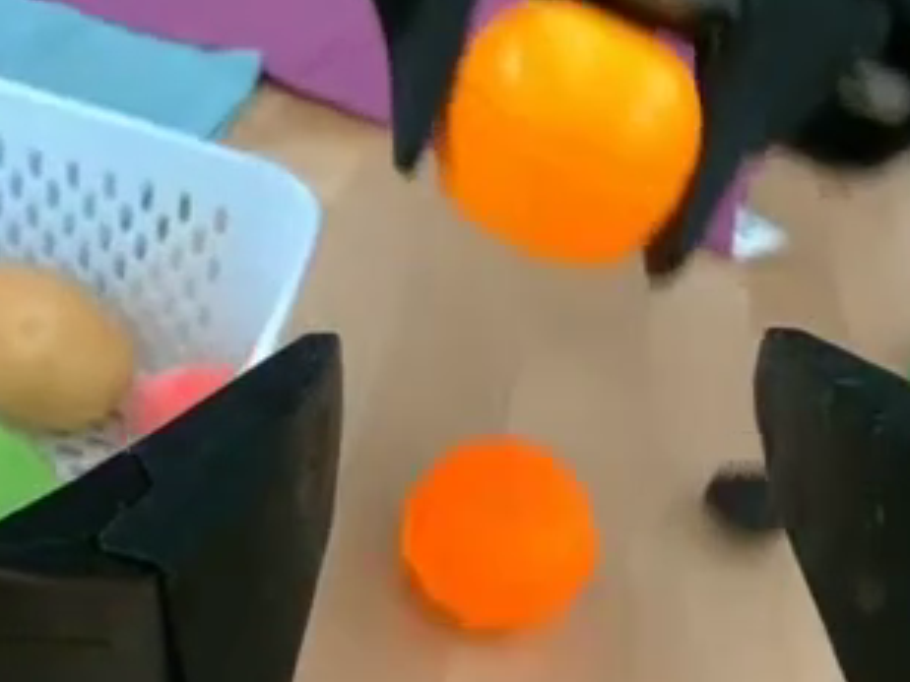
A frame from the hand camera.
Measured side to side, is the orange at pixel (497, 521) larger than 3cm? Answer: yes
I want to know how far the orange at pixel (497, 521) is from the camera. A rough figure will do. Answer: 10in
